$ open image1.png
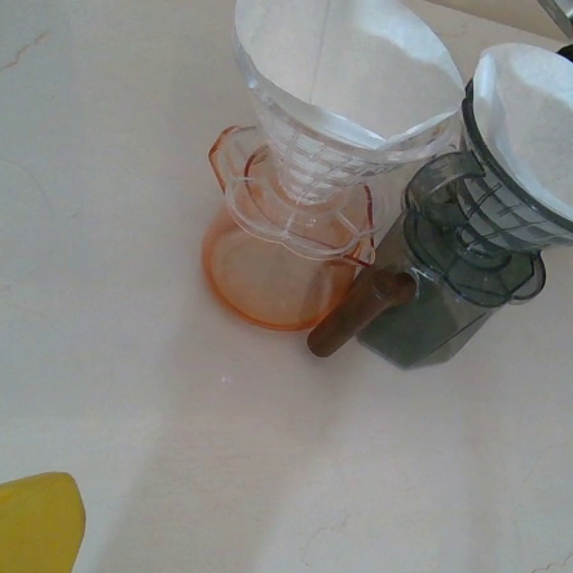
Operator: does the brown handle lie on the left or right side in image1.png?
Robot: right
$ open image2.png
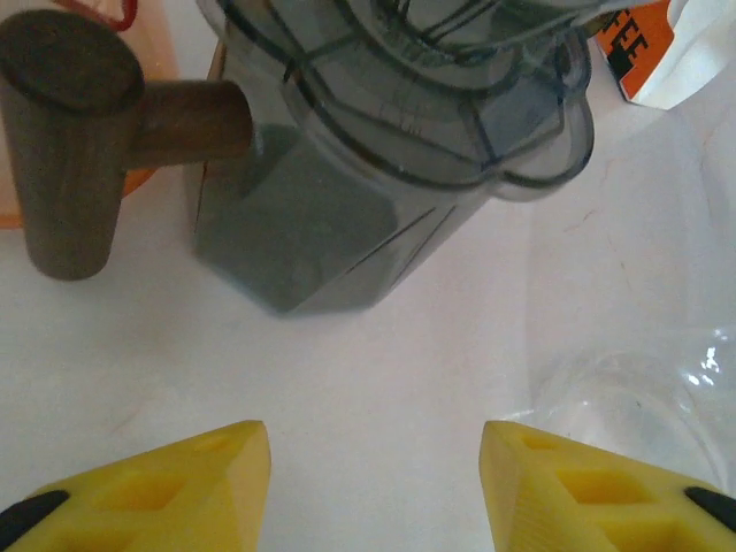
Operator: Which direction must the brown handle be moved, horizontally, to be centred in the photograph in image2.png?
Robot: right
